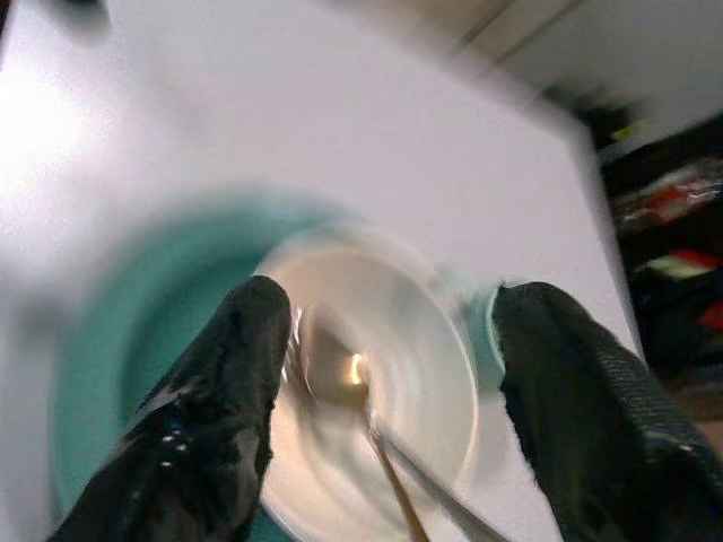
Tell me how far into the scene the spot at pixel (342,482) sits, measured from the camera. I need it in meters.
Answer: 0.226 metres
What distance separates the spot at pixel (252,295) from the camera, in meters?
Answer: 0.088 metres
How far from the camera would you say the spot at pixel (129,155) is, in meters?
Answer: 0.243 metres
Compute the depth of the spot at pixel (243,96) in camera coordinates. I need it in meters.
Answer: 0.302 metres
